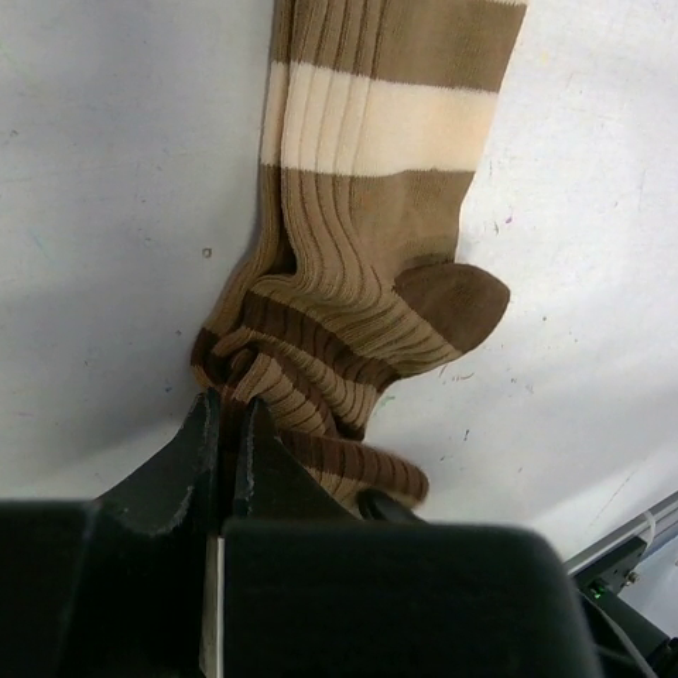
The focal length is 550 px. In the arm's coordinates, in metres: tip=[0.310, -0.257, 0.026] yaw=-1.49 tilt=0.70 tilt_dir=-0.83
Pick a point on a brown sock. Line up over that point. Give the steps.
Brown sock: pixel (352, 300)
Spot straight below the gripper: (222, 392)
Error right in the image: about 0.037 m
Error up in the image: about 0.024 m
Image right, in the arm's axes = (cos(yaw), sin(yaw)) = (cos(-1.49), sin(-1.49)) = (0.081, -0.997)
Image up, in the arm's axes = (-sin(yaw), cos(yaw)) = (0.997, 0.081)
Move = error right * image right + error up * image up = 0.037 * (0.081, -0.997) + 0.024 * (0.997, 0.081) = (0.027, -0.035) m
New position = tip + move = (0.310, -0.257) + (0.027, -0.035) = (0.337, -0.292) m
Length of the move = sqrt(0.027^2 + (-0.035)^2) = 0.044 m
Lined up already (within 0.02 m)? 0.044 >= 0.02, so no
